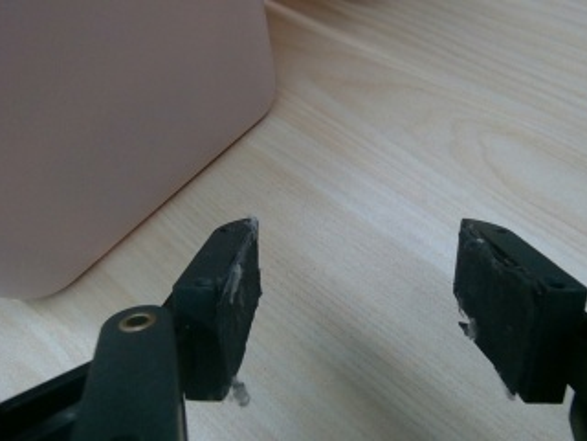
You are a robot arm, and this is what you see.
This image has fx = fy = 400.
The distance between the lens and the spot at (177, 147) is 160 mm.
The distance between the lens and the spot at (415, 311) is 142 mm.
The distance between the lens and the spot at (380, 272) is 151 mm.
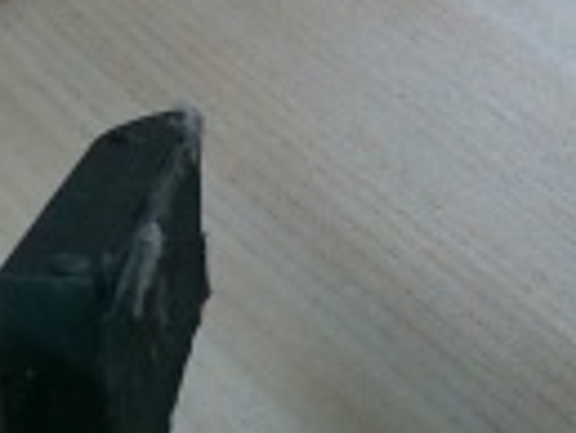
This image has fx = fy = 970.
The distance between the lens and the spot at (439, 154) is 140 mm.
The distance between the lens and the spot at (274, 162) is 144 mm.
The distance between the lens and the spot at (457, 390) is 128 mm.
